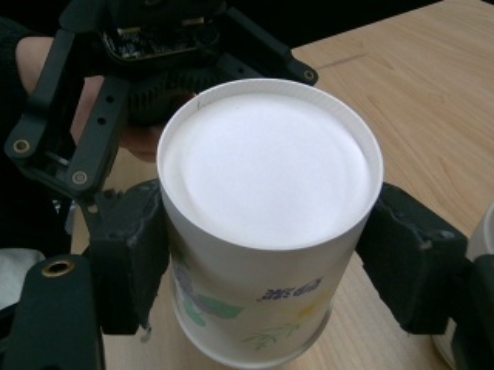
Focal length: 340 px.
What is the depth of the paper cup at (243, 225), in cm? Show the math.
Physical size ~ 4.6 cm
Edges: (170, 234), (370, 210)
Size in pixels = sqrt((370 - 170)**2 + (234 - 210)**2) = 201 px
Depth = focal length * physical size / size in pixels = 340 * 4.6 / 201 = 7.8 cm
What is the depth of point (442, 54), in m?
0.411
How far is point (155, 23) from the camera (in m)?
0.139
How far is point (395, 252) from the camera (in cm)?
7.6
